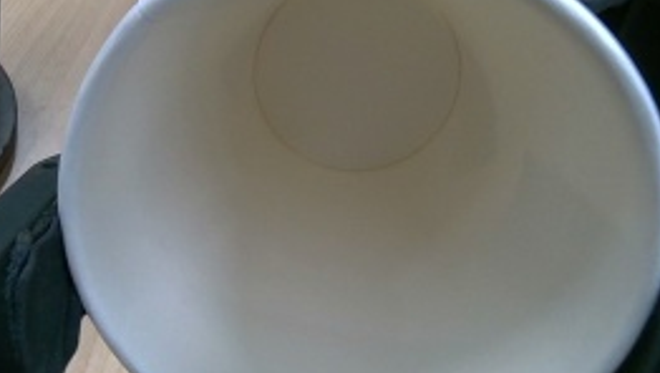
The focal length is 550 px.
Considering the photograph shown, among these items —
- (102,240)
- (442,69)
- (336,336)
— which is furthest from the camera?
(442,69)

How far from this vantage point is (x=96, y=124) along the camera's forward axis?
6.8cm

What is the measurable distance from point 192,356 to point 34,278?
0.027m

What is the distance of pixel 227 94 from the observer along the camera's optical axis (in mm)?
106

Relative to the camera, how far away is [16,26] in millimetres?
246

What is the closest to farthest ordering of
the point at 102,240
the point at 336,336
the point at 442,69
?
1. the point at 102,240
2. the point at 336,336
3. the point at 442,69

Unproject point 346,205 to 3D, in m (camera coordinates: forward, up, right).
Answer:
(0.121, -0.004, 0.003)

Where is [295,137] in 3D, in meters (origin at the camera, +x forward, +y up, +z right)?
(0.129, 0.012, -0.008)

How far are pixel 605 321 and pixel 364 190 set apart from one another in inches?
2.36

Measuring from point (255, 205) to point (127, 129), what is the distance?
0.128 ft

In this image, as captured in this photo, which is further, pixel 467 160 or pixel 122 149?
pixel 467 160

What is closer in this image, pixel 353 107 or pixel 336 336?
pixel 336 336

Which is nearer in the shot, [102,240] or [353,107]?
[102,240]

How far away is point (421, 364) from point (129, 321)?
45 mm

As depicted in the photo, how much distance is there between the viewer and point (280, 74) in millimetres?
120

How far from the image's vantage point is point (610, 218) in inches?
3.00

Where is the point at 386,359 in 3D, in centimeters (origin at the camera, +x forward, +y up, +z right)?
(9.1, -2.8, 0.9)

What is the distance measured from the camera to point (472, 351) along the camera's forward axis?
0.086 m

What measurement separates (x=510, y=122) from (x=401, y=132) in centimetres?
3.4

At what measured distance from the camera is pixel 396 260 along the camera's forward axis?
10.5 centimetres

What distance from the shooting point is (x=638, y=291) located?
7.3 cm

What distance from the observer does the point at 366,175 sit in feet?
0.430
